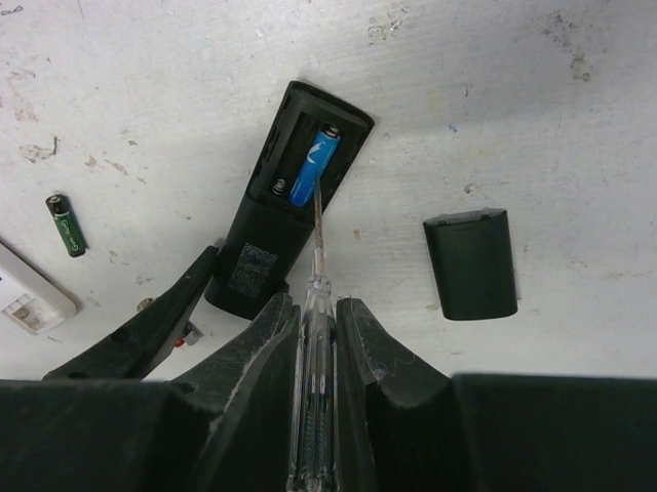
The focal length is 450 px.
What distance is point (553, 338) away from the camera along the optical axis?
0.26 m

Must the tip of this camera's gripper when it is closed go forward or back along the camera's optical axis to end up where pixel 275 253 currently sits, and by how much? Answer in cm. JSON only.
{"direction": "forward", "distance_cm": 9.0}

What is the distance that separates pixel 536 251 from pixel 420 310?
0.07m

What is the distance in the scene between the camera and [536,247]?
22.2 centimetres

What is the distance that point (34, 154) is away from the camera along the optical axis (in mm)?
250

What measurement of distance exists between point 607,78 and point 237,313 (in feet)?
0.73

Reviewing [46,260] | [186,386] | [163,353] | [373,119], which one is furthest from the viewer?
[46,260]

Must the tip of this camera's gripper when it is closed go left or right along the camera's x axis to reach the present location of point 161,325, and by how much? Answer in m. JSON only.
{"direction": "left", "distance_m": 0.075}

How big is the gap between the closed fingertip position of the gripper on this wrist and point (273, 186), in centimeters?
8.3

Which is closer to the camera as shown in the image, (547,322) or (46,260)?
(547,322)

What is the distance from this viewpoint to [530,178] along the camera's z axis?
200mm

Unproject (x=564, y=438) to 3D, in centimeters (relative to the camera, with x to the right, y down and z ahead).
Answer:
(1.6, 1.3, 3.0)

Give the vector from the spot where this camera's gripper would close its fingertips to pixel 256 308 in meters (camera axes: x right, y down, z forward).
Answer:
(-0.040, 0.020, 0.122)

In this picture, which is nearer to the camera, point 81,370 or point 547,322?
point 81,370

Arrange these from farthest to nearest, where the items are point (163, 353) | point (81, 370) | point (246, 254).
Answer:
point (246, 254)
point (163, 353)
point (81, 370)

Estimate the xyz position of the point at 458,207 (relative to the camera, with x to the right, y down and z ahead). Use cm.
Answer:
(6.3, -1.9, 21.7)

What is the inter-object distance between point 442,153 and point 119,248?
209 millimetres

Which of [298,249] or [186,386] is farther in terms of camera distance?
[298,249]

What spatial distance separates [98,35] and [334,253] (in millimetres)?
155

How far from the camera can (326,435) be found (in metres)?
0.11

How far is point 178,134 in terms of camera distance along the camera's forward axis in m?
0.22

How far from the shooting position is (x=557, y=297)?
0.782 ft

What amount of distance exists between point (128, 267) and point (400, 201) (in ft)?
0.61

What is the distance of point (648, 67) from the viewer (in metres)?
0.16

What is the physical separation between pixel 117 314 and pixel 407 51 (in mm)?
277

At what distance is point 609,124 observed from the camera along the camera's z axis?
0.18 meters

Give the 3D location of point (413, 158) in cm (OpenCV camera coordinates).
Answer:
(3.9, -4.0, 20.5)
